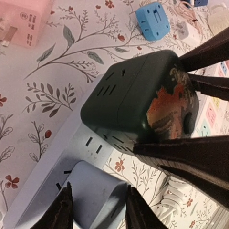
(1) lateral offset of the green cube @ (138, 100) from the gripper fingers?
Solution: 0.018 metres to the right.
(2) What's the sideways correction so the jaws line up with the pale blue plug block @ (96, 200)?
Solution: 0.002 metres to the left.
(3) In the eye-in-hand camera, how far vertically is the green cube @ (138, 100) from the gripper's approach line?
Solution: 0.060 metres up.
